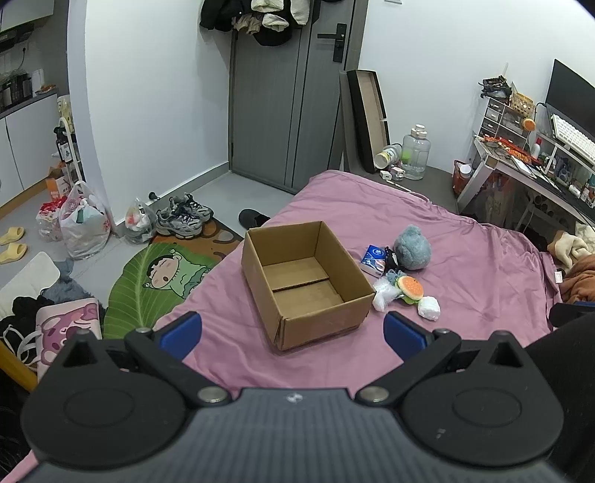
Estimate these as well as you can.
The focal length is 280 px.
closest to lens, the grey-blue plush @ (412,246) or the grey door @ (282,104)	The grey-blue plush.
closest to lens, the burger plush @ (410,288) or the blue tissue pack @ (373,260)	The burger plush.
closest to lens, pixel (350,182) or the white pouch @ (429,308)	The white pouch @ (429,308).
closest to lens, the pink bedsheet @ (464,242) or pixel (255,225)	The pink bedsheet @ (464,242).
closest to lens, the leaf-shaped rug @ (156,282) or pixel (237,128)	The leaf-shaped rug @ (156,282).
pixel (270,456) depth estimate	4 centimetres.
